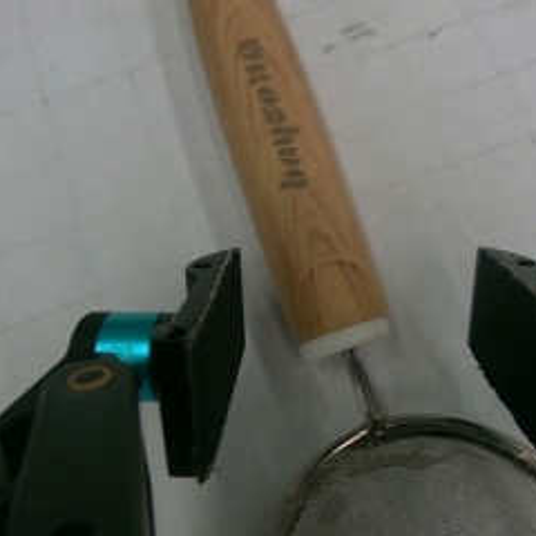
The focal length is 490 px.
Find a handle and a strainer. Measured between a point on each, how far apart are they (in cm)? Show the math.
Handle: pixel (327, 278), depth ~ 10.0 cm
Strainer: pixel (420, 474), depth ~ 10.5 cm
Gap in the image plane ~ 4.7 cm
Depth gap = 10.5 - 10.0 = 0.5 cm
Distance = sqrt(gap in the image plane**2 + depth gap**2) = sqrt(4.7**2 + 0.5**2) = 4.7 cm
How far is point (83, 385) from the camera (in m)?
0.063
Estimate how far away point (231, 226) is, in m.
0.122
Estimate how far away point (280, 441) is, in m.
0.109
